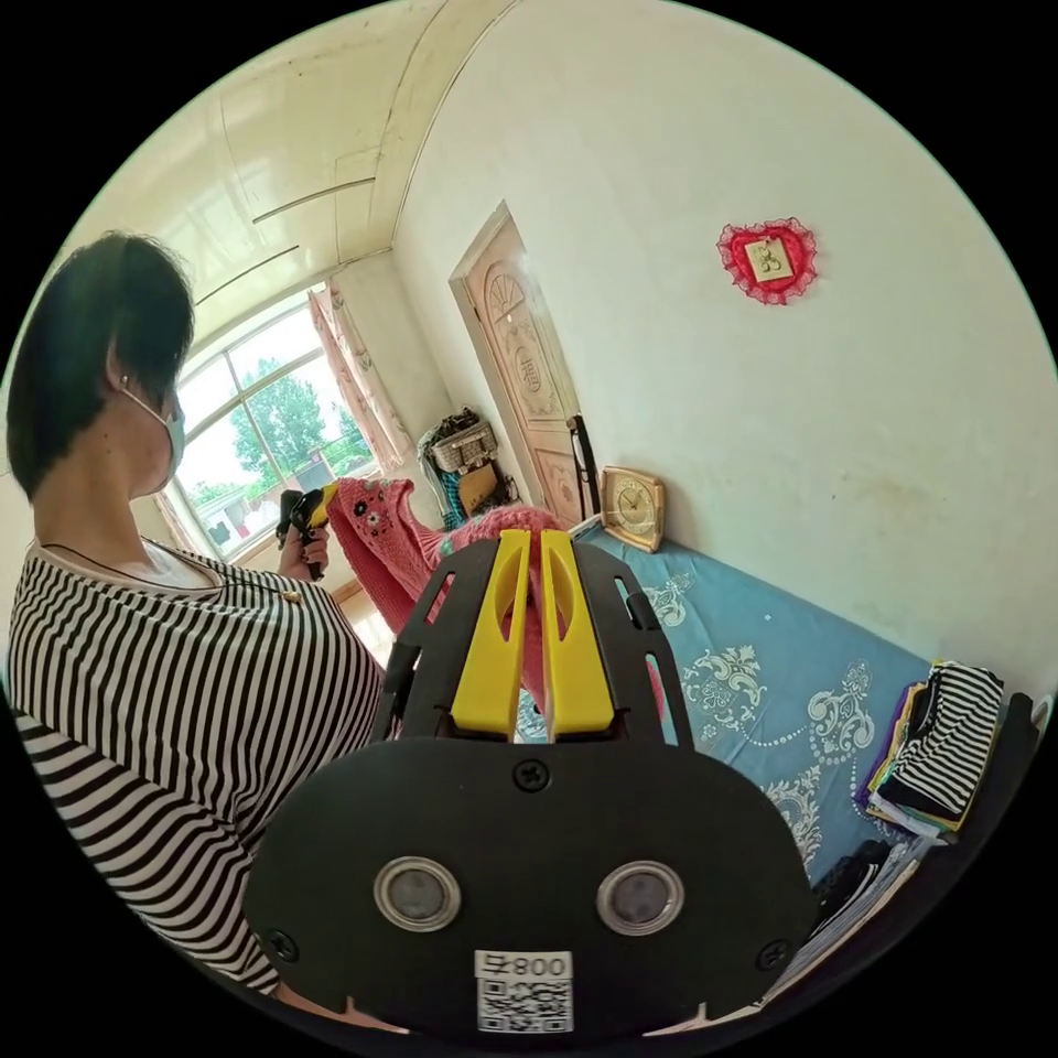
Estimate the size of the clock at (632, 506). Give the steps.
Real size ≈ 35.1 cm
Endpoints: (632, 470), (632, 546)
Apparent size = 546 − 470 = 76 px
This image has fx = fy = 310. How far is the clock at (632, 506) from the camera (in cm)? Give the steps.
Depth = focal length × real size ÷ apparent size = 310 × 35.1 ÷ 76 = 143.2 cm
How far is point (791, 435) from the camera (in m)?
0.666
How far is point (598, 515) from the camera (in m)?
1.569
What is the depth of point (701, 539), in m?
1.169
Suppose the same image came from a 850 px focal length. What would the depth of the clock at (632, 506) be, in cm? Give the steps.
Depth = focal length × real size ÷ apparent size = 850 × 35.1 ÷ 76 = 392.6 cm
